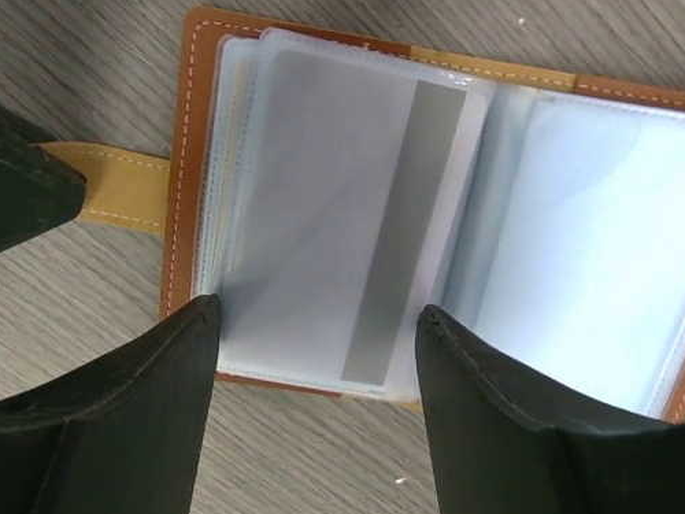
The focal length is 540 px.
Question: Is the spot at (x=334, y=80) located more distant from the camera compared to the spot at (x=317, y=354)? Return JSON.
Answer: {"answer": false}

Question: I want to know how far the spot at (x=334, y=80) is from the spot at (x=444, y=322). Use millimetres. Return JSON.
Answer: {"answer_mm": 63}

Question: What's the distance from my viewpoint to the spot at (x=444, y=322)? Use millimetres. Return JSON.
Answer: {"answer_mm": 126}

